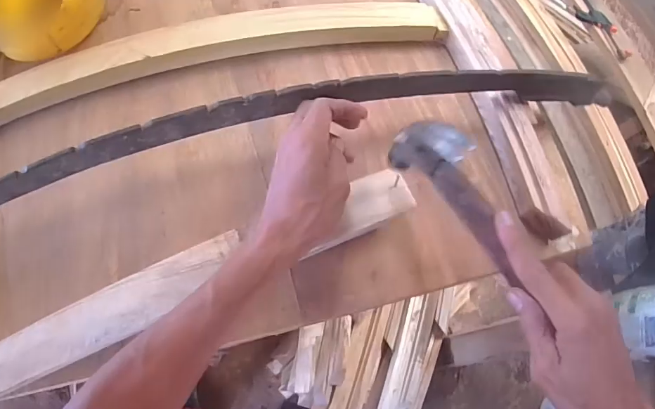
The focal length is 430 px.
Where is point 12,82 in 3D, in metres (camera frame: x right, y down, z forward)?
(-0.359, -0.172, 0.403)

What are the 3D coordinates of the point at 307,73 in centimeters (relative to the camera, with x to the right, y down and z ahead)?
(-2.1, -15.9, 50.7)

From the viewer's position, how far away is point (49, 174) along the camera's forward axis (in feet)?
1.12

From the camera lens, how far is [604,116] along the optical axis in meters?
1.42

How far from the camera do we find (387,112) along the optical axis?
49.8cm

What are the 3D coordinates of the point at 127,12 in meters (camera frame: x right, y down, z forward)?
(-0.252, -0.277, 0.502)

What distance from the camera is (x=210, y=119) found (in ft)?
1.24

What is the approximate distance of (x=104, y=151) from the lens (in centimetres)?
35.5

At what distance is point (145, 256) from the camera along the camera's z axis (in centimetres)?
39.5

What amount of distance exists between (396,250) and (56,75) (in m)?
0.43

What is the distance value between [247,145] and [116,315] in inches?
8.67

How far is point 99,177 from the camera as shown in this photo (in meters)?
0.41

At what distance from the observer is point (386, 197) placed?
0.41 metres

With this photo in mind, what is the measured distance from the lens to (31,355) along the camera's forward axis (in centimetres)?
30.1

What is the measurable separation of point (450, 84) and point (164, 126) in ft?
0.94
